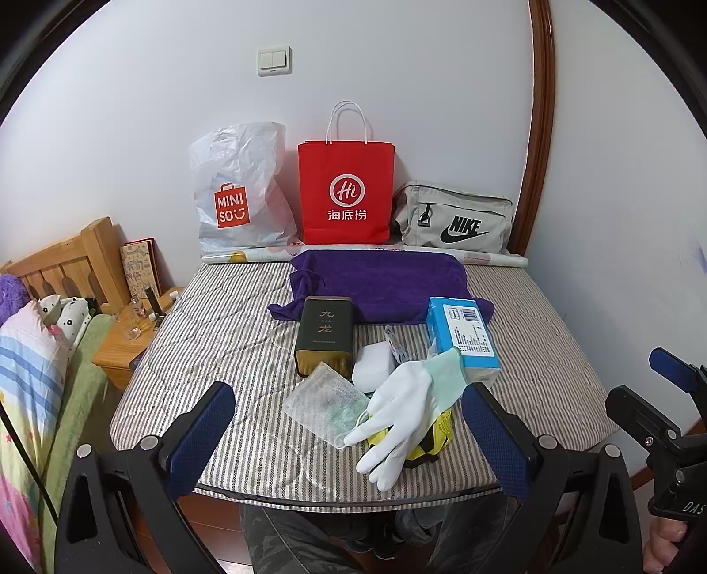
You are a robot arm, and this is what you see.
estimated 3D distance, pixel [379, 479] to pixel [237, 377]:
0.257 meters
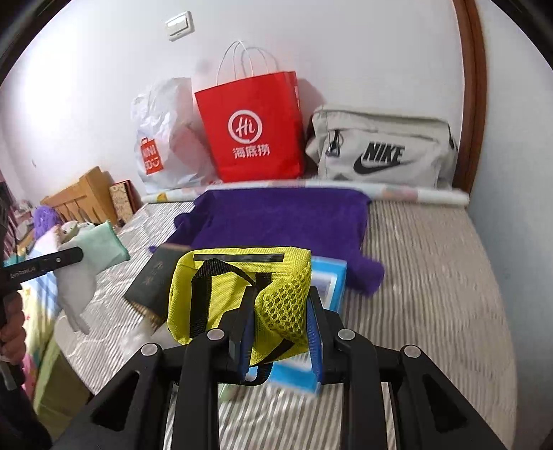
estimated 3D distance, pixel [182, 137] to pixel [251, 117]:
0.192 meters
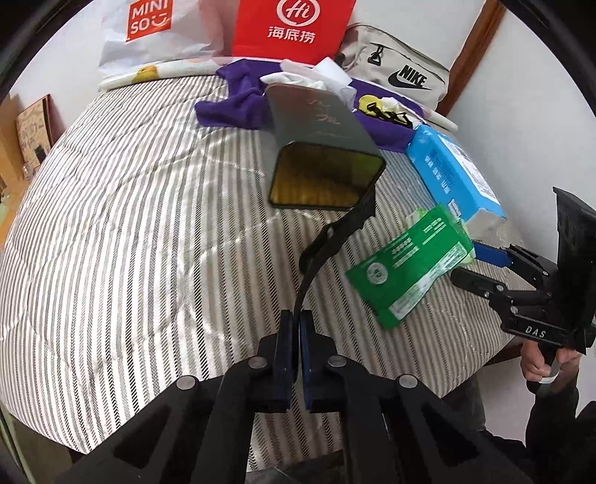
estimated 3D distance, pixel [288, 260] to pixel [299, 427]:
0.109 meters
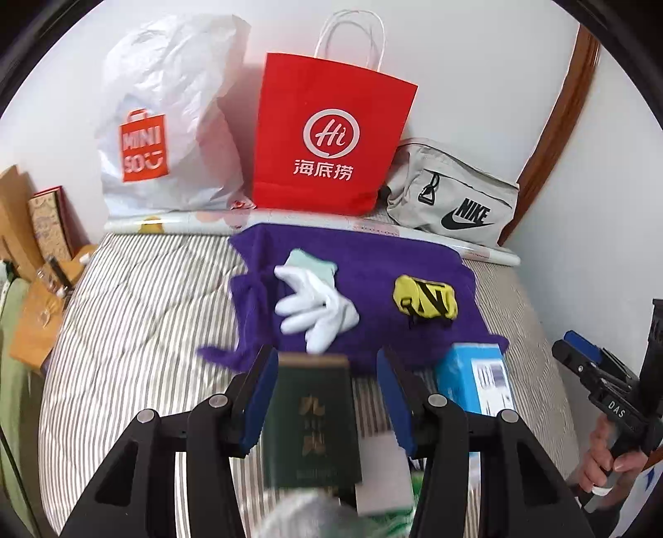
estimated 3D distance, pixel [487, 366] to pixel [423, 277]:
0.191 meters
